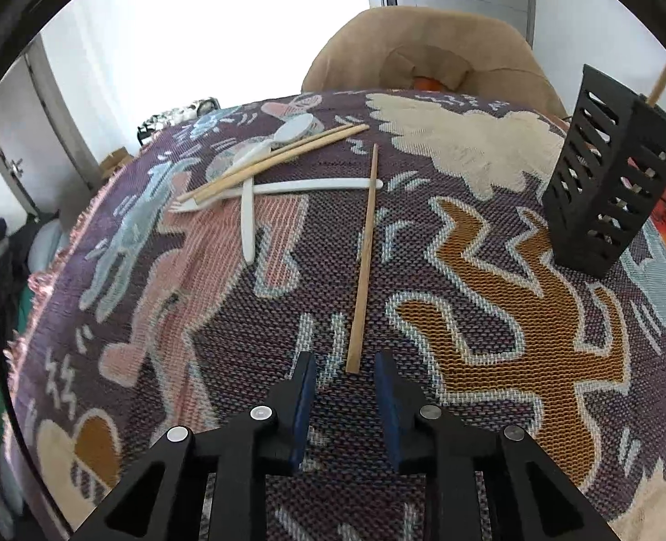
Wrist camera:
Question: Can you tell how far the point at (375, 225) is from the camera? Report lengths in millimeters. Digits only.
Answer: 177

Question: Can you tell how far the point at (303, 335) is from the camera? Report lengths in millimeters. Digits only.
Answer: 138

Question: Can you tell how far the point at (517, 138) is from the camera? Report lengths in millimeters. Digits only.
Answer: 241

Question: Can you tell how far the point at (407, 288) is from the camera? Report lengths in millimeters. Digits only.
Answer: 146

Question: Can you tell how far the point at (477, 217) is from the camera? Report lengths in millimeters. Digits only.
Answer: 172

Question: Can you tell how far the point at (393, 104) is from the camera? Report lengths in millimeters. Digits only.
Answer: 308

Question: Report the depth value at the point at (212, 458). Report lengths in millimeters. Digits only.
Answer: 57

